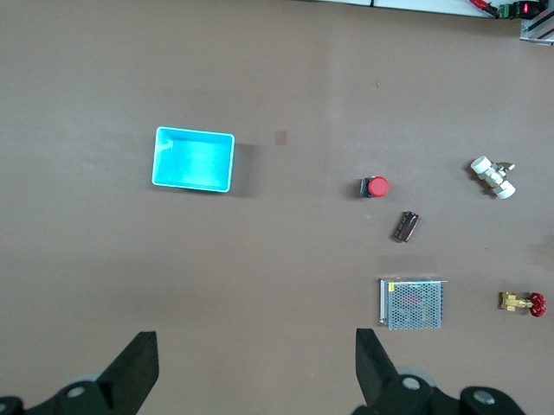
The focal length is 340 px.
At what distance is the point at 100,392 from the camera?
10.3 cm

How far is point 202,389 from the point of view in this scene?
27.89 inches

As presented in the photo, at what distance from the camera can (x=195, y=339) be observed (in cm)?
70.3

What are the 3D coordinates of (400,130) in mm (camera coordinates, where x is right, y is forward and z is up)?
(252, 698, 168)

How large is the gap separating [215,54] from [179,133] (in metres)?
0.187

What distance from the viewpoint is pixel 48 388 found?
0.696 m

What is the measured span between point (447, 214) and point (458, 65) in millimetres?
314

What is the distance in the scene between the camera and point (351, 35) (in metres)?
0.685

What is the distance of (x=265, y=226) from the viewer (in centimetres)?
69.8

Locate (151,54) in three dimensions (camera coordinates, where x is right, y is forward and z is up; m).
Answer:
(-0.261, 0.675, 0.317)

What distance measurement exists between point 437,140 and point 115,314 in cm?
76.6

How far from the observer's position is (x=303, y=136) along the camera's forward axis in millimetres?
692

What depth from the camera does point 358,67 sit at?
0.689 meters

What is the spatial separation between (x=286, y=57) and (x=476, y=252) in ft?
1.885

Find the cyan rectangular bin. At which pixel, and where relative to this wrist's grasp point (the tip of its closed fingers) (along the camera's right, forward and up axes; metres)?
[193,159], offset (-0.166, 0.522, 0.168)
